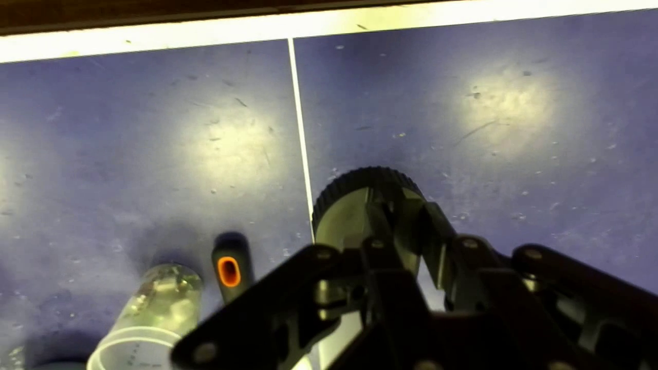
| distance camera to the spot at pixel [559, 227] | 468 mm. |
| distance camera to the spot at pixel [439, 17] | 329 mm. |
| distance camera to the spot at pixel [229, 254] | 405 mm. |
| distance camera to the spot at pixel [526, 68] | 363 mm. |
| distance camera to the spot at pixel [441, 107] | 373 mm. |
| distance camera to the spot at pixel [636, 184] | 447 mm. |
